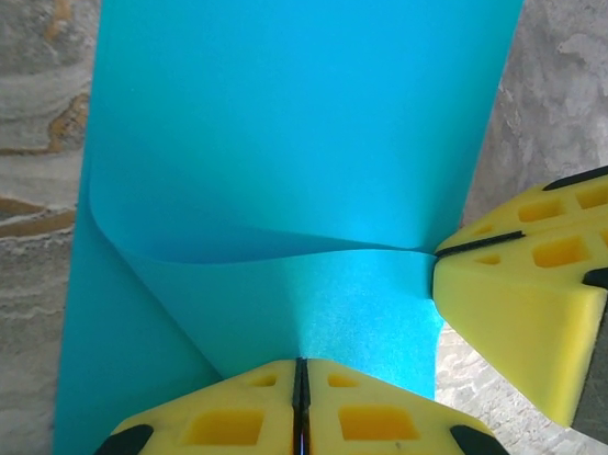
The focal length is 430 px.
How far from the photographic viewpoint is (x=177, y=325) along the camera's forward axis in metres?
0.076

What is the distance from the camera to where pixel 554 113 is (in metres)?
0.143

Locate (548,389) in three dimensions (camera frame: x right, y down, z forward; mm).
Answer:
(50, 34, 90)

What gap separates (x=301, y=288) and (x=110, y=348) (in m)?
0.038

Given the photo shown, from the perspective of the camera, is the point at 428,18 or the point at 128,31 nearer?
the point at 128,31

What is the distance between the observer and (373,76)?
90 mm

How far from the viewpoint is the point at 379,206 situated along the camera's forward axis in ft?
0.328

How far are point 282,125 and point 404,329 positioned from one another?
6.5cm

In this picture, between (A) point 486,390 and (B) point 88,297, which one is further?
(A) point 486,390

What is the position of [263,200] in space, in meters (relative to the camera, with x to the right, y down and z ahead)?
(-0.008, -0.005, 0.081)

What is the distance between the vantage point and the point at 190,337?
78mm

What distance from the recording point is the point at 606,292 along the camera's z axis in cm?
7.6

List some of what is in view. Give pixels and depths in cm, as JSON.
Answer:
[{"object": "paper", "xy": [301, 100], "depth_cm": 8.0}]

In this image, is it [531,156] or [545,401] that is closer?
[545,401]

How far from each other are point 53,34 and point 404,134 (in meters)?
0.072

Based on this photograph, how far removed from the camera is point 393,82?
0.307 ft

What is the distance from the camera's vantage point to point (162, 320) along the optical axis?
7.4cm

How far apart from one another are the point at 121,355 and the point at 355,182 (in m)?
0.057
